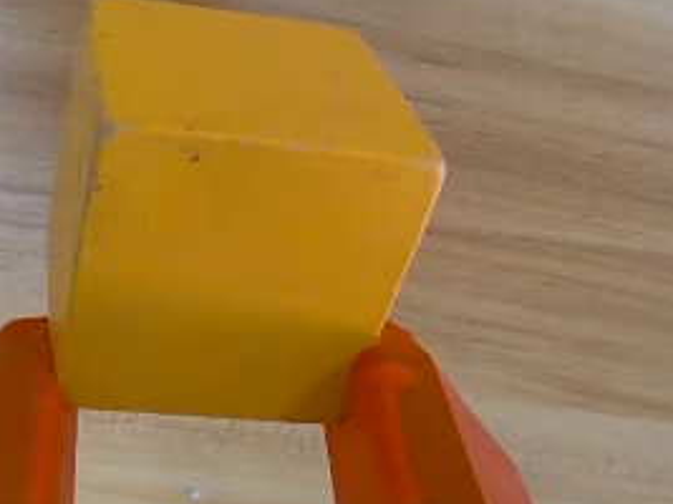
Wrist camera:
Relative to the camera, the yellow cube at (233, 207) sits at a depth of 0.107 metres.
The spot at pixel (34, 492) is at a depth of 0.099 metres.
The spot at pixel (119, 268) is at a depth of 0.109 metres.
The camera's distance to the spot at pixel (654, 243) comes out to 0.241 metres.
